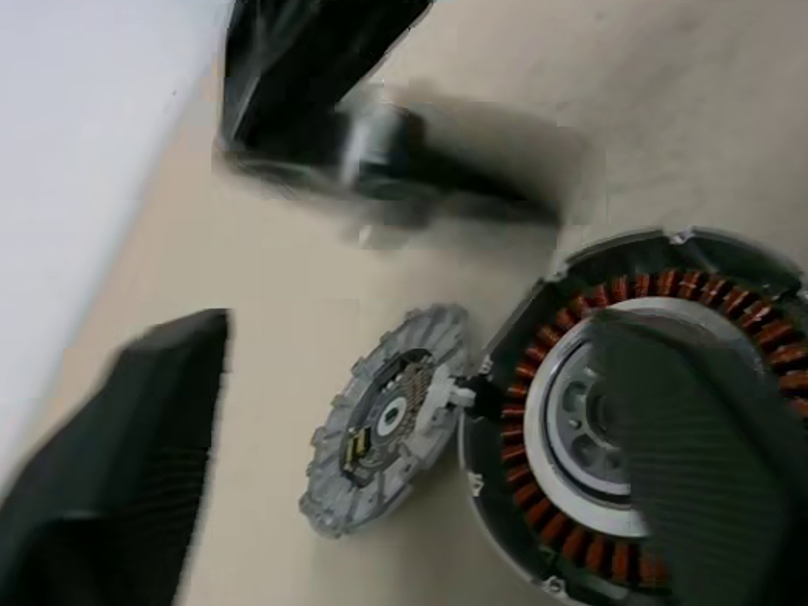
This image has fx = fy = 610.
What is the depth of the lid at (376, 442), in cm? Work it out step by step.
Actual size ≈ 8.3 cm
Edges: (321, 534), (459, 307)
Size in pixels = √((459 − 321)² + (534 − 307)²) = 266 px
Depth = focal length × actual size ÷ size in pixels = 610 × 8.3 ÷ 266 = 19.0 cm
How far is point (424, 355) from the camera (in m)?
0.204
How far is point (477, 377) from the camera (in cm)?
17.3
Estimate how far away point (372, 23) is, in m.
0.106
